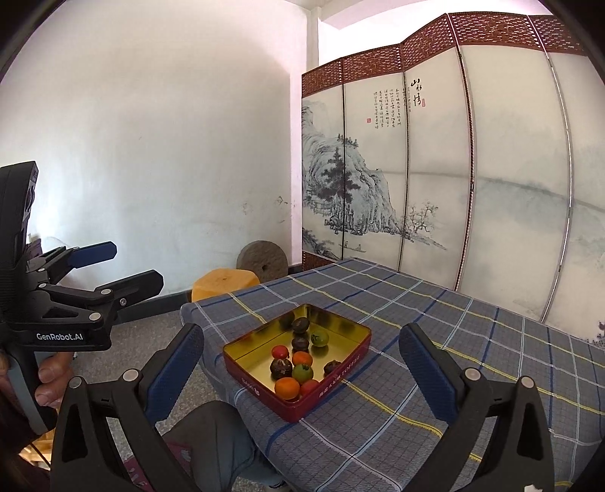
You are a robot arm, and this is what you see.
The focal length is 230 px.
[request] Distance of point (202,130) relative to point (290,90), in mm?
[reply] 913 mm
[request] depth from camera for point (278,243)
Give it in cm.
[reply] 210.9 cm
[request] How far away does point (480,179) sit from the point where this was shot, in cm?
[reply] 73.6 cm
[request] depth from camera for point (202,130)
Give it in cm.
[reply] 144.3 cm
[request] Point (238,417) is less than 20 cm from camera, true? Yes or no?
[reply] No
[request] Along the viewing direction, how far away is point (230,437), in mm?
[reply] 292 mm
